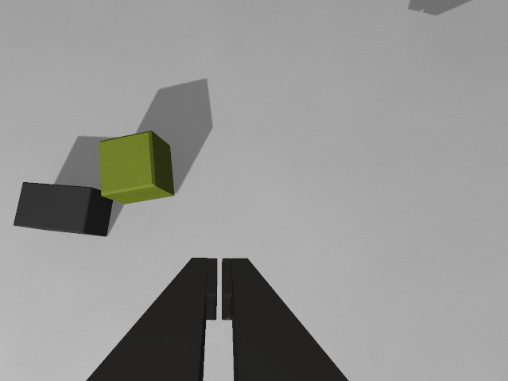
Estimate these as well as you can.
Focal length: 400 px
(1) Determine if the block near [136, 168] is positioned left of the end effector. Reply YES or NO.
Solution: YES
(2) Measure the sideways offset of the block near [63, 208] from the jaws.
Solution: Estimate: 70 mm to the left.
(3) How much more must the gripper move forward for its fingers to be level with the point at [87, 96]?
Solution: Approximately 134 mm.
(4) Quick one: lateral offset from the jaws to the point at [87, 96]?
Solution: 72 mm to the left or so.
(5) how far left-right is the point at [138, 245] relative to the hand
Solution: Best guess: 39 mm to the left.
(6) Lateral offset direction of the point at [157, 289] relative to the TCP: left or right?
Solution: I'd say left.
